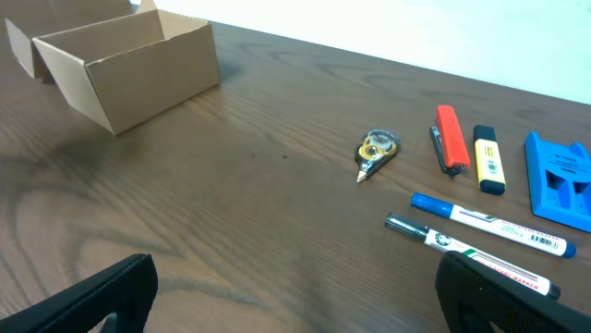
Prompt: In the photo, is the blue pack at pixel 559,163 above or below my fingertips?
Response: Above.

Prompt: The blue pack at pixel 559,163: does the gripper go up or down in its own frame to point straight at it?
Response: down

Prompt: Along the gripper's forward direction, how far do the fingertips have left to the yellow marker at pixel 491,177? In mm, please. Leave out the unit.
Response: 219

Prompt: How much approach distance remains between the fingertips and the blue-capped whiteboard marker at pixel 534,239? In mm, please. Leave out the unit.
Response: 146

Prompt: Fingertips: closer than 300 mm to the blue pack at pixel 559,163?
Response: Nope.

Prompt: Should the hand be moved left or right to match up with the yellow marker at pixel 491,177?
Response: right

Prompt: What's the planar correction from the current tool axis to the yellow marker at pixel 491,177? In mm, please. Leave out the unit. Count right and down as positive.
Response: 215, 75

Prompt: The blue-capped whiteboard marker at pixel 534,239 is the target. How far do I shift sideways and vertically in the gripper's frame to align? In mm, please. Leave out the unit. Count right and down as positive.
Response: 217, 100

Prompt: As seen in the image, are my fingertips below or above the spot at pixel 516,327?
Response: Above.

